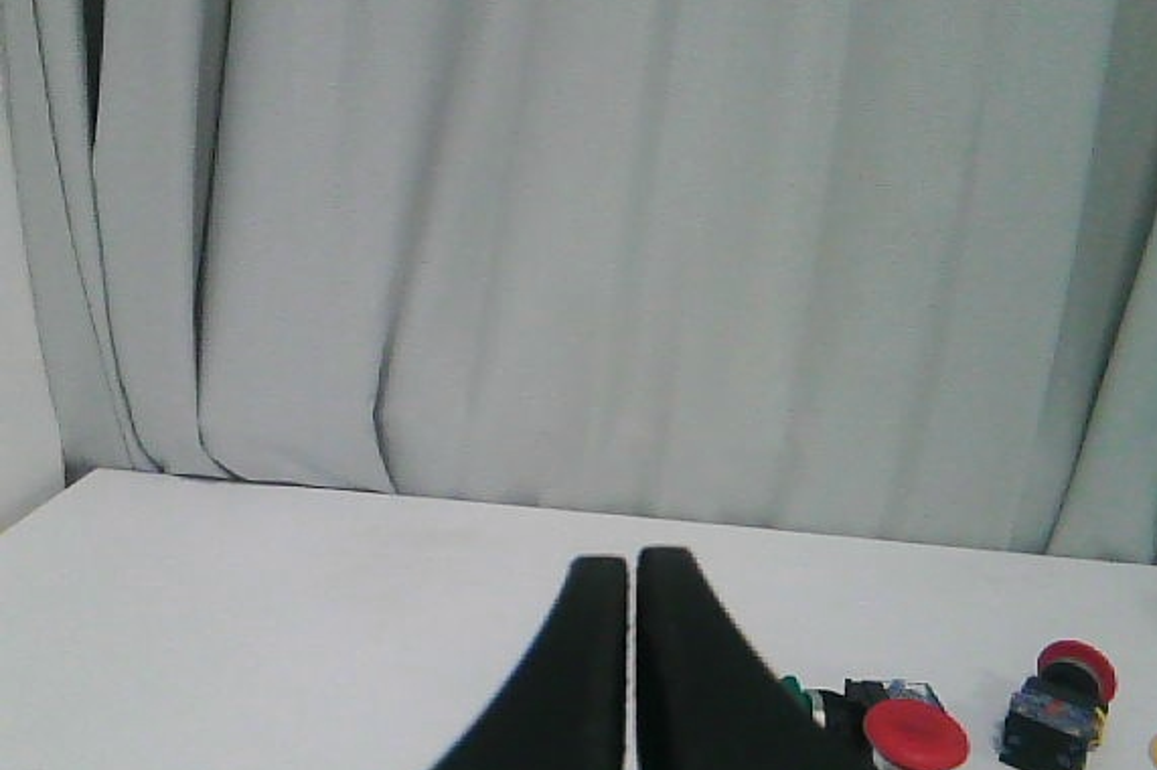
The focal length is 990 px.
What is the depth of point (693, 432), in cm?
68.6
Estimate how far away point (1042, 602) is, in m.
0.634
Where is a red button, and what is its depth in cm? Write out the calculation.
Position in the image: (912, 732)
Edge pixels: (867, 711), (965, 760)
Apparent size = sqrt((965 - 867)**2 + (760 - 711)**2) = 110 px
Real size ~ 3.9 cm
Depth = focal length * real size / apparent size = 990 * 3.9 / 110 = 35.1 cm
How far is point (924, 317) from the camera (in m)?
0.639
